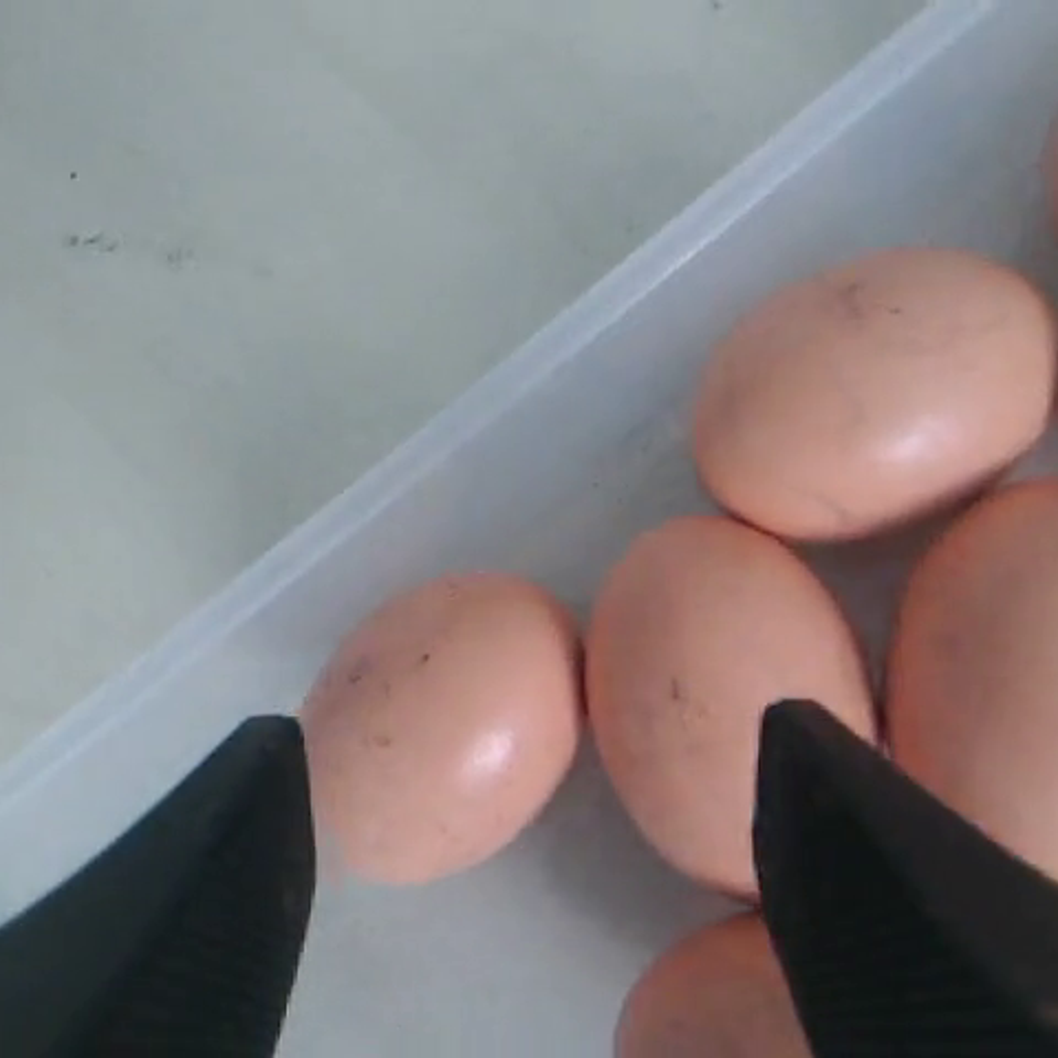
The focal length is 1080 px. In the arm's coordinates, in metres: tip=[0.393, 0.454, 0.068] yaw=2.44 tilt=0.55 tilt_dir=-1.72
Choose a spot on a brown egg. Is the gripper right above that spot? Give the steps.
Brown egg: pixel (1052, 666)
Spot straight below the gripper: (615, 742)
Gap right in the picture ≈ 0.059 m
Gap up in the picture ≈ 0.013 m
Picture right, in the arm's axes = (cos(yaw), sin(yaw)) = (cos(2.44), sin(2.44)) = (-0.764, 0.645)
Picture up, in the arm's axes = (-sin(yaw), cos(yaw)) = (-0.645, -0.764)
Move = gap right × picture right + gap up × picture up = 0.059 × (-0.764, 0.645) + 0.013 × (-0.645, -0.764) = (-0.053, 0.028) m
Target = tip + move = (0.393, 0.454) + (-0.053, 0.028) = (0.340, 0.482) m
Length of the move = √((-0.053)² + 0.028²) = 0.060 m
Lined up (within 0.02 m)? 0.060 ≥ 0.02, so no
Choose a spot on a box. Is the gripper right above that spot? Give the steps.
Box: pixel (556, 461)
Spot straight below the gripper: (615, 742)
Gap right in the picture ≈ -0.021 m
Gap up in the picture ≈ 0.049 m
Picture right, in the arm's axes = (cos(yaw), sin(yaw)) = (cos(2.44), sin(2.44)) = (-0.764, 0.645)
Picture up, in the arm's axes = (-sin(yaw), cos(yaw)) = (-0.645, -0.764)
Move = gap right × picture right + gap up × picture up = -0.021 × (-0.764, 0.645) + 0.049 × (-0.645, -0.764) = (-0.016, -0.051) m
Target = tip + move = (0.393, 0.454) + (-0.016, -0.051) = (0.377, 0.403) m
Length of the move = √((-0.016)² + (-0.051)²) = 0.053 m
Lined up (within 0.02 m)? 0.053 ≥ 0.02, so no
